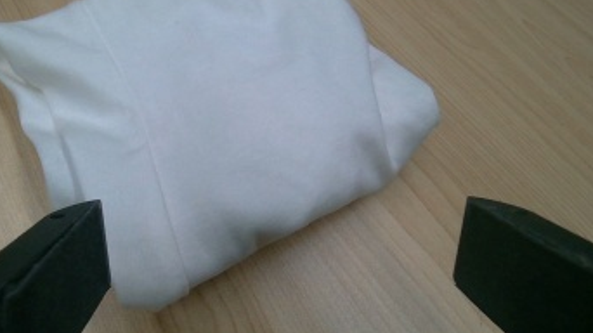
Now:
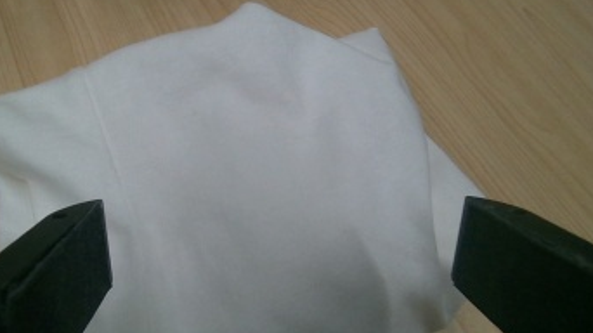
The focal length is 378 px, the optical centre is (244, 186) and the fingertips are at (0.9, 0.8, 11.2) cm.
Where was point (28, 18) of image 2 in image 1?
out of view
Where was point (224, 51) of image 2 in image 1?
out of view
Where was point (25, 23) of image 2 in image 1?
out of view
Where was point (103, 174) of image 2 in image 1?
[107, 70]
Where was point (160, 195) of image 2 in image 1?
[155, 82]
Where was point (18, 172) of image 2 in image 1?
[35, 80]
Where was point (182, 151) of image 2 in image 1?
[170, 50]
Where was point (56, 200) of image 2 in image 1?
[69, 100]
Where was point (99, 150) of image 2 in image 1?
[102, 54]
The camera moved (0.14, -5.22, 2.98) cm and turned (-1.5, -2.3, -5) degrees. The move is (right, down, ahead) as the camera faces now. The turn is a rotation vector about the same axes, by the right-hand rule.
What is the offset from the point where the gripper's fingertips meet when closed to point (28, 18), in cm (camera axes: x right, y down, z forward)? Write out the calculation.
Match in image 1: out of view, so can't triangulate
Depth ≈ 18.2 cm
Right of the camera = (x - centre x) · depth / focal length = (28 - 244) · 18.2 / 378 = -10.4 cm
Down from the camera = (y - centre y) · depth / focal length = (18 - 186) · 18.2 / 378 = -8.1 cm
Offset = (right, down, depth) - fingertips = (-10.4, -8.1, 18.2) - (0.9, 0.8, 11.2) = (-11.3, -8.9, 7.0) cm
Between the fingers? no
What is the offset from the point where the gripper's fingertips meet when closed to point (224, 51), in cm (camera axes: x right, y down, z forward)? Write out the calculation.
Match in image 1: out of view, so can't triangulate
Depth ≈ 14.2 cm
Right of the camera = (x - centre x) · depth / focal length = (224 - 244) · 14.2 / 378 = -0.8 cm
Down from the camera = (y - centre y) · depth / focal length = (51 - 186) · 14.2 / 378 = -5.1 cm
Offset = (right, down, depth) - fingertips = (-0.8, -5.1, 14.2) - (0.9, 0.8, 11.2) = (-1.7, -5.9, 3.0) cm
Between the fingers? no
